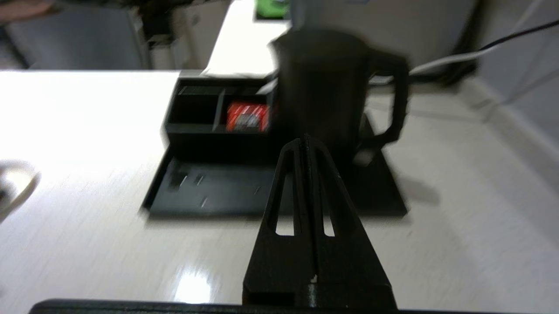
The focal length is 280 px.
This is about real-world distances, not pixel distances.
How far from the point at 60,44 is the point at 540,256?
6.599ft

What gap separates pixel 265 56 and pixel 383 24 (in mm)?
300

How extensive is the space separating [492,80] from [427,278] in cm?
44.2

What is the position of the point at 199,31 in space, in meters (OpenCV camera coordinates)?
(-0.462, -0.732, 1.626)

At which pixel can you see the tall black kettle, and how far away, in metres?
(323, 87), 0.333 metres

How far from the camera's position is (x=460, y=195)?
0.390m

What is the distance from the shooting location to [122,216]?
374 mm

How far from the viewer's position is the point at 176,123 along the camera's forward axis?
450mm

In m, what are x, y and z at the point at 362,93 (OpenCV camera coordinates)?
(0.105, -0.083, 0.359)

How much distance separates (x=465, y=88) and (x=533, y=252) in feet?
1.295

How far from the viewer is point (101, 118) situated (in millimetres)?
533

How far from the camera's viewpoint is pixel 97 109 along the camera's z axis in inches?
21.76

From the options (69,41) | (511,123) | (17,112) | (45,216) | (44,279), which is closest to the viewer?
(44,279)

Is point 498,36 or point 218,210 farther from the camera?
point 498,36

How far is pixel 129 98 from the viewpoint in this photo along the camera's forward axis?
23.01 inches

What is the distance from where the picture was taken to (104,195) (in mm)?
400

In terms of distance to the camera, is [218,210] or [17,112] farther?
[17,112]

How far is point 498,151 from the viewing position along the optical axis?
1.499 feet
